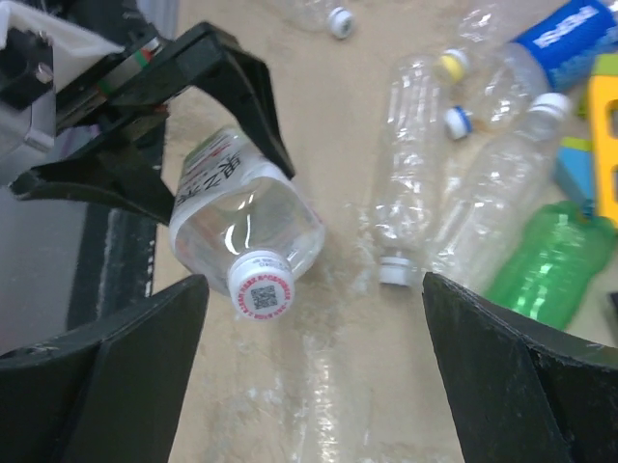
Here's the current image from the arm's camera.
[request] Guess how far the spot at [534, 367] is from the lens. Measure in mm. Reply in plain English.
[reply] About 73 millimetres.
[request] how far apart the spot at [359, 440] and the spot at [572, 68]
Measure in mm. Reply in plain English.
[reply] Estimated: 377 millimetres.
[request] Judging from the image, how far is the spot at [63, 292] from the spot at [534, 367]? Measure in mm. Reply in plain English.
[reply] Close to 525 millimetres.
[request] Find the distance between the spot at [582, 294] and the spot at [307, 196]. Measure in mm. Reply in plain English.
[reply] Roughly 263 millimetres in a straight line.
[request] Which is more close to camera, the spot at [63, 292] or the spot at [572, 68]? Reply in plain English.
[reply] The spot at [572, 68] is closest.
